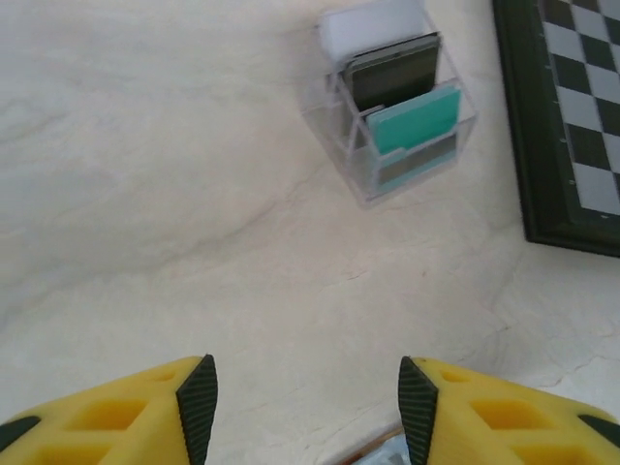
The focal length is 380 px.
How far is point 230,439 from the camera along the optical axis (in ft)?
0.708

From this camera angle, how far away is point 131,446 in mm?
55

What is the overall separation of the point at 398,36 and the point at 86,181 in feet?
0.783

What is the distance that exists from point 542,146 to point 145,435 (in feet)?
1.197

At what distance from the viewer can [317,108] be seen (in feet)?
1.014

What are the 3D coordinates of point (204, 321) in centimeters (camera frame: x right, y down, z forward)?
(-6.1, 5.4, 23.4)

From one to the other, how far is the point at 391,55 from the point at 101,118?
0.207 m

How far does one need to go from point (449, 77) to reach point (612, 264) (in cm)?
22.5

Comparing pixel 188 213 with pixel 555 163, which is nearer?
pixel 188 213

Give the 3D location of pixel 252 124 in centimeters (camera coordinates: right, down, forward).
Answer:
(-4.0, -8.3, 29.0)

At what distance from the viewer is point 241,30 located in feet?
1.045

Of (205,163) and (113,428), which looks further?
(205,163)

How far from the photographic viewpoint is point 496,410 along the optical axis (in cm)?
7.0

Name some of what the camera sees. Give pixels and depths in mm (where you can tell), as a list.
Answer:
- card holder (415,118): 272 mm
- clear small box (392,127)
- checkerboard (572,116): 326 mm

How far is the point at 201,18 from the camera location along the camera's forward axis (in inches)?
12.30

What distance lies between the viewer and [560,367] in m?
0.286

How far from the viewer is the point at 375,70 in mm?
260

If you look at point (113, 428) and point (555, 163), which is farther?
point (555, 163)
